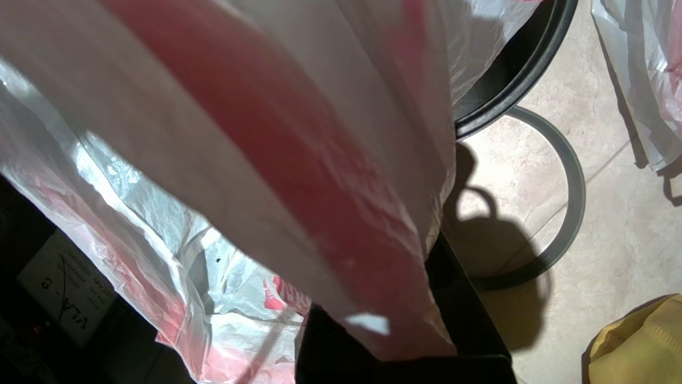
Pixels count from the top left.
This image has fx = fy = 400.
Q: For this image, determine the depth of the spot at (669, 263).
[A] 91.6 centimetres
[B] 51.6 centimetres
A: [B] 51.6 centimetres
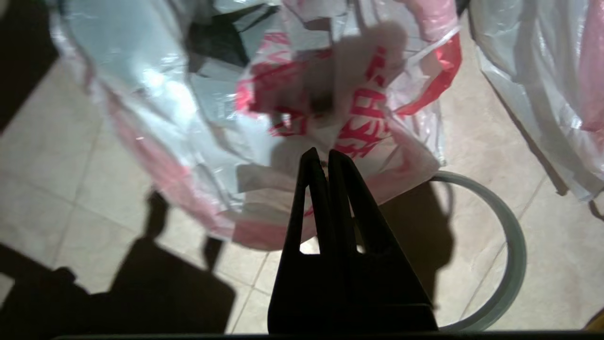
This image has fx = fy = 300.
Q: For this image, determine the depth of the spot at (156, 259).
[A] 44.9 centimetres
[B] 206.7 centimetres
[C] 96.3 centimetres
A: [A] 44.9 centimetres
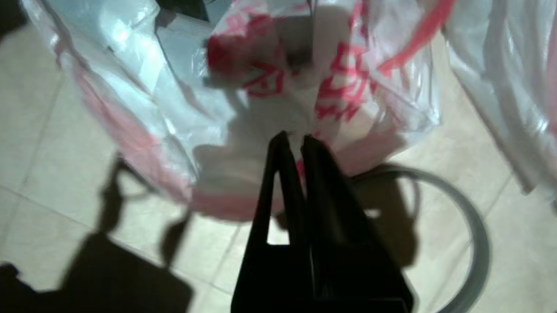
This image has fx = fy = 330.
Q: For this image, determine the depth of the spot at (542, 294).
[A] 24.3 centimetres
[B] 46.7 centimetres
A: [B] 46.7 centimetres
